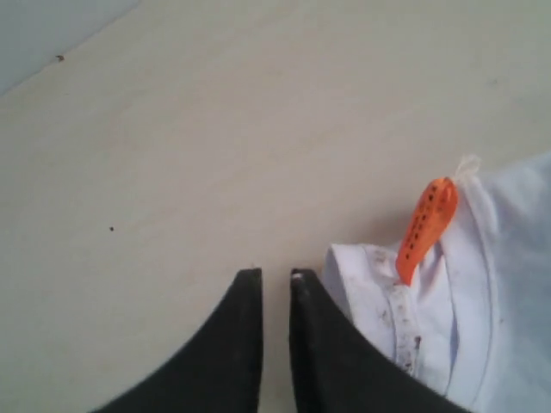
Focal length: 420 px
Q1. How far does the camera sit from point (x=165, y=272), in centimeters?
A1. 29 centimeters

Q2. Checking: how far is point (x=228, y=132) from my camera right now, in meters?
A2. 0.31 meters

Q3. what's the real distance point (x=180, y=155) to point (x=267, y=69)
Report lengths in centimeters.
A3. 9 centimeters

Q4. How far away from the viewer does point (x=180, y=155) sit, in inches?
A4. 13 inches

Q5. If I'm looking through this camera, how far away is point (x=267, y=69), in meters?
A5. 0.32 meters

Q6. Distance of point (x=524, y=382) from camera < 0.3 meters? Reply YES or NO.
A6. YES

